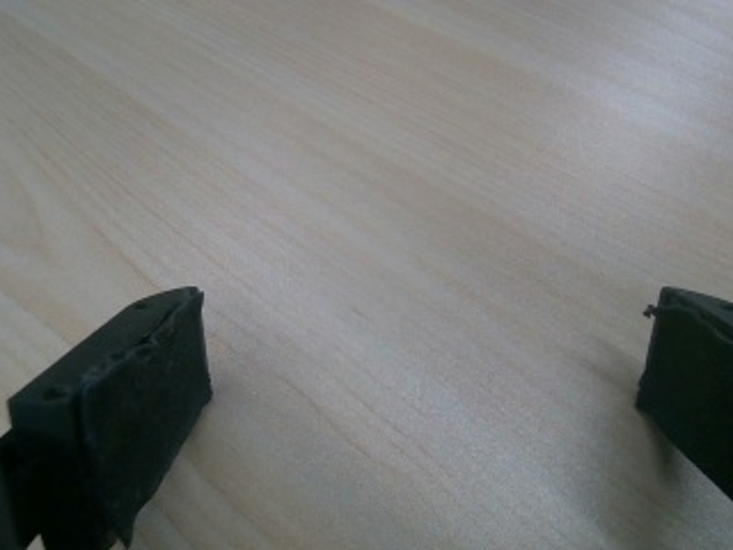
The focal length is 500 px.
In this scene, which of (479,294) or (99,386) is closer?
(99,386)

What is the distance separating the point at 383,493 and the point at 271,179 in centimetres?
8.1

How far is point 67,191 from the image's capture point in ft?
0.425

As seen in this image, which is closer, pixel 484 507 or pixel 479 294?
pixel 484 507

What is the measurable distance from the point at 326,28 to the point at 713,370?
14.8cm

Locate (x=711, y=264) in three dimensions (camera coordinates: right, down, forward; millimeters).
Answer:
(80, -2, 113)

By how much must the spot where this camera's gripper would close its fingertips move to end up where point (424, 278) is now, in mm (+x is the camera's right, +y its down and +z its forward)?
(2, -6, 1)

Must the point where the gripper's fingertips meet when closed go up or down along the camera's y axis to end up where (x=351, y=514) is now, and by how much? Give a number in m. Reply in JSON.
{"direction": "down", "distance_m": 0.036}

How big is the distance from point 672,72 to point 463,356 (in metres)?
0.117

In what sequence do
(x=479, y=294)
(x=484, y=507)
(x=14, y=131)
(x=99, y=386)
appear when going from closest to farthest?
(x=99, y=386) → (x=484, y=507) → (x=479, y=294) → (x=14, y=131)

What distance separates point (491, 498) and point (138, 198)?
0.108 metres

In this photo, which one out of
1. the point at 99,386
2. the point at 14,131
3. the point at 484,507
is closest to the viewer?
the point at 99,386

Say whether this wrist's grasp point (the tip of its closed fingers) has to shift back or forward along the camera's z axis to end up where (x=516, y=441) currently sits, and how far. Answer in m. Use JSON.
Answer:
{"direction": "back", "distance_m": 0.018}

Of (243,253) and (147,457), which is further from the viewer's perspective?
(243,253)

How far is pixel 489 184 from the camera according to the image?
127 mm

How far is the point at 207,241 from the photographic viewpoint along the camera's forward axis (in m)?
0.120

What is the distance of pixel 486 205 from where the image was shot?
0.124m

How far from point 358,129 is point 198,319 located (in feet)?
0.256

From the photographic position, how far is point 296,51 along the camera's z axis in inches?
6.22

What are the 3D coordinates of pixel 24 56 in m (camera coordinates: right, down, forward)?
(-0.109, -0.070, 0.160)

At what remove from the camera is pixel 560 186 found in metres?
0.127

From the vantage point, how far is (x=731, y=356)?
0.209ft

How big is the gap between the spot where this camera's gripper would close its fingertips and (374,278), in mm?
11

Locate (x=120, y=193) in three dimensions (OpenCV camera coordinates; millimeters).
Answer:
(-63, -21, 129)

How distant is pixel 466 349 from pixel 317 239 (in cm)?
4.4

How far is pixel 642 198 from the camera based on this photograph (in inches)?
4.88

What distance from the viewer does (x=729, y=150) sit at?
5.19 inches
